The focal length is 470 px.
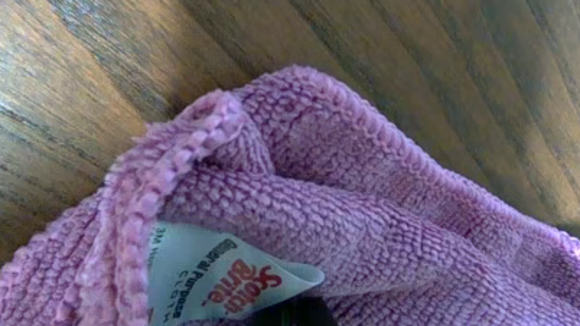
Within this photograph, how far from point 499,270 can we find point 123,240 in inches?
3.34

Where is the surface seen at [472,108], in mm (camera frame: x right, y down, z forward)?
(42, -13, 109)

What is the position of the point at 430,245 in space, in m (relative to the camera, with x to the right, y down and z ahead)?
(0.028, 0.017, 0.095)

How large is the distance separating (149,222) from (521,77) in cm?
9.4

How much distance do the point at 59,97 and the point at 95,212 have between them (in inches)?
0.74

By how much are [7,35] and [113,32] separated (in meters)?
0.014

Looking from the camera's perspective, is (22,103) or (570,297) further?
(570,297)

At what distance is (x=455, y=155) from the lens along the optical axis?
0.362 ft

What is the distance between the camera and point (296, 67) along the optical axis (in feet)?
0.279

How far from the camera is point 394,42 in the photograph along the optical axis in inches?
3.71

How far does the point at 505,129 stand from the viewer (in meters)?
0.115

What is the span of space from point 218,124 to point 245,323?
37 mm

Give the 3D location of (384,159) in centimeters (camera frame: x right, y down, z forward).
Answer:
(1.9, -0.1, 9.3)

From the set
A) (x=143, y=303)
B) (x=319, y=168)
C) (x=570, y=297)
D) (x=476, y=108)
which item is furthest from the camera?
(x=570, y=297)

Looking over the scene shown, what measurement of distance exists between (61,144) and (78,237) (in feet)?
0.048

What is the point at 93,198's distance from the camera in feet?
0.249

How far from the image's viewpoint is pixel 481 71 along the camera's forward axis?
10.6 cm

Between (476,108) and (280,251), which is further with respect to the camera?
(476,108)

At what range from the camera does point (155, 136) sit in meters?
0.076

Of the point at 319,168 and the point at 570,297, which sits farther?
the point at 570,297

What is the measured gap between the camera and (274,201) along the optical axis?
0.078 m

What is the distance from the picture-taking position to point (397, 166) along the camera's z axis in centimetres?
9.5

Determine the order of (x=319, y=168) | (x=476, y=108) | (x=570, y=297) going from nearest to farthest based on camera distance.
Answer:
(x=319, y=168), (x=476, y=108), (x=570, y=297)
